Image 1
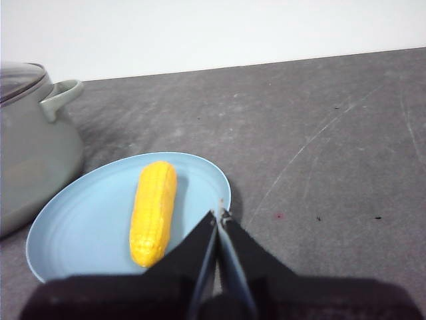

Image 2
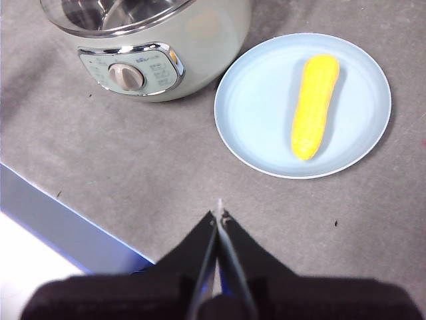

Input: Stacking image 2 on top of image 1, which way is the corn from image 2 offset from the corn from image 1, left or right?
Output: right
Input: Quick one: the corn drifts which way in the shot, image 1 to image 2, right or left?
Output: right
